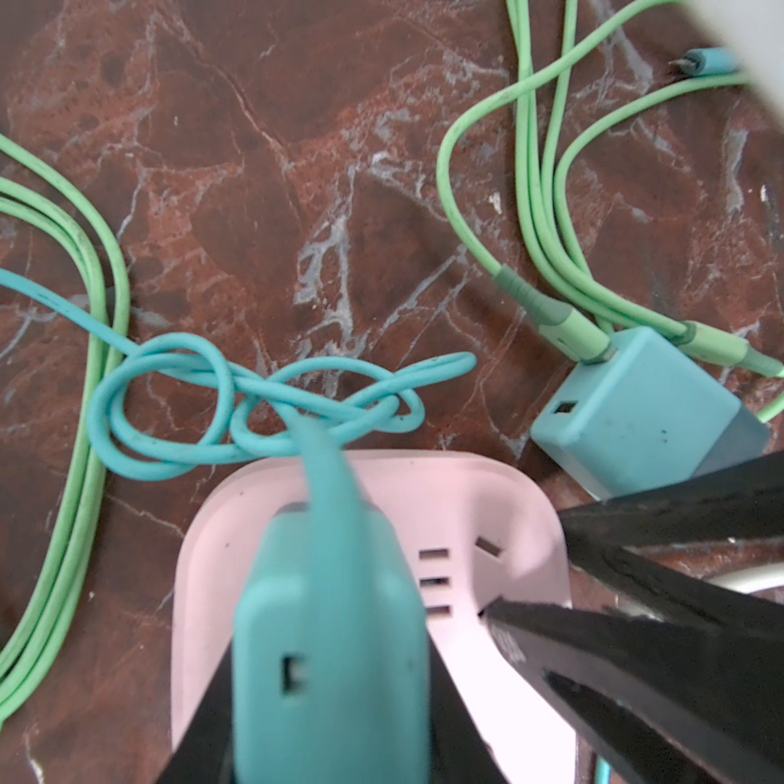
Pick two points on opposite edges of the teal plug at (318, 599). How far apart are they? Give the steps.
Actual size ≈ 2.4 cm
Endpoints: (240, 599), (420, 599)
Apparent size = 420 - 240 = 180 px
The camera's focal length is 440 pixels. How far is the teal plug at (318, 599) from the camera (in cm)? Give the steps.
Depth = focal length × actual size / apparent size = 440 × 2.4 / 180 = 5.9 cm
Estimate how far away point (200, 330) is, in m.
0.132
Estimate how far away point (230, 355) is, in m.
0.133
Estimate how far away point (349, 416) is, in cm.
9.5
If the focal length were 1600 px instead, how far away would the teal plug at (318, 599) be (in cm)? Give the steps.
Depth = focal length × actual size / apparent size = 1600 × 2.4 / 180 = 21.3 cm
